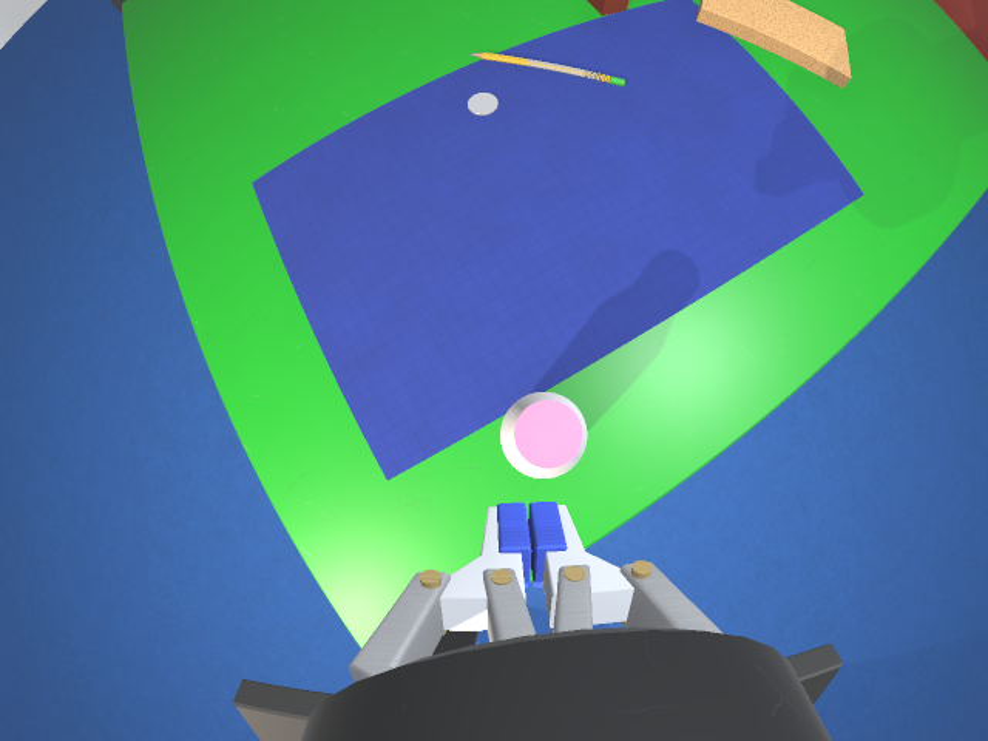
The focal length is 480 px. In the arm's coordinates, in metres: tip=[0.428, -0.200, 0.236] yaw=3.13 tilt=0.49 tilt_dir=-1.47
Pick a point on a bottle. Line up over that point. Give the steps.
Bottle: at (544, 434)
Spot straight below the gripper: (521, 473)
Error right in the image: about 0.010 m
Error up in the image: about 0.025 m
Image right, in the arm's axes = (cos(yaw), sin(yaw)) = (cos(3.13), sin(3.13)) = (-1.000, 0.012)
Image up, in the arm's axes = (-sin(yaw), cos(yaw)) = (-0.012, -1.000)
Move = error right * image right + error up * image up = 0.010 * (-1.000, 0.012) + 0.025 * (-0.012, -1.000) = (-0.010, -0.025) m
Target = tip + move = (0.428, -0.200) + (-0.010, -0.025) = (0.418, -0.225) m
Length of the move = sqrt((-0.010)^2 + (-0.025)^2) = 0.027 m
Lined up before moving (within 0.02 m)? 0.027 >= 0.02, so no
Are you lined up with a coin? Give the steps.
Coin: at (482, 104)
Spot straight below the gripper: (521, 473)
Error right in the image: about -0.023 m
Error up in the image: about 0.300 m
Image right, in the arm's axes = (cos(yaw), sin(yaw)) = (cos(3.13), sin(3.13)) = (-1.000, 0.012)
Image up, in the arm's axes = (-sin(yaw), cos(yaw)) = (-0.012, -1.000)
Move = error right * image right + error up * image up = -0.023 * (-1.000, 0.012) + 0.300 * (-0.012, -1.000) = (0.019, -0.300) m
Target = tip + move = (0.428, -0.200) + (0.019, -0.300) = (0.447, -0.500) m
Length of the move = sqrt(0.019^2 + (-0.300)^2) = 0.301 m
Lined up (within 0.02 m)? 0.301 >= 0.02, so no
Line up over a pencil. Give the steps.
Pencil: at (551, 67)
Spot straight below the gripper: (521, 473)
Error right in the image: about 0.038 m
Error up in the image: about 0.340 m
Image right, in the arm's axes = (cos(yaw), sin(yaw)) = (cos(3.13), sin(3.13)) = (-1.000, 0.012)
Image up, in the arm's axes = (-sin(yaw), cos(yaw)) = (-0.012, -1.000)
Move = error right * image right + error up * image up = 0.038 * (-1.000, 0.012) + 0.340 * (-0.012, -1.000) = (-0.042, -0.340) m
Target = tip + move = (0.428, -0.200) + (-0.042, -0.340) = (0.386, -0.540) m
Length of the move = sqrt((-0.042)^2 + (-0.340)^2) = 0.343 m
Lined up before moving (within 0.02 m)? 0.343 >= 0.02, so no
